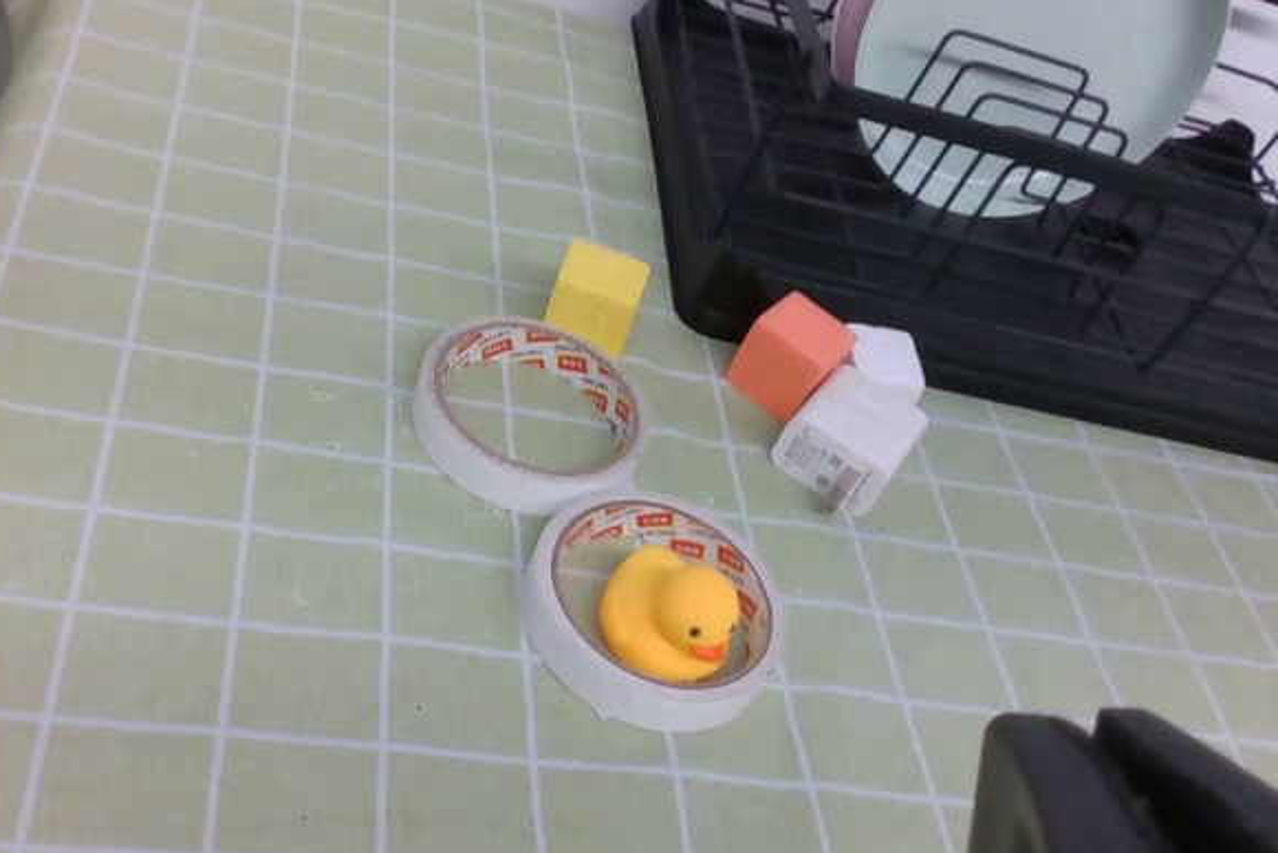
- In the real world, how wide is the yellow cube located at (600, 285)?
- 3.4 cm
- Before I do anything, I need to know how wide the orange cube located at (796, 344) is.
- 3.9 cm
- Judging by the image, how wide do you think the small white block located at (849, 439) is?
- 4.5 cm
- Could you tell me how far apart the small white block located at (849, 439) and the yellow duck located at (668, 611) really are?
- 13.9 cm
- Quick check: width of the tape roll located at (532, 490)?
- 8.9 cm
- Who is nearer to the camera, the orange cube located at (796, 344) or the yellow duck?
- The yellow duck
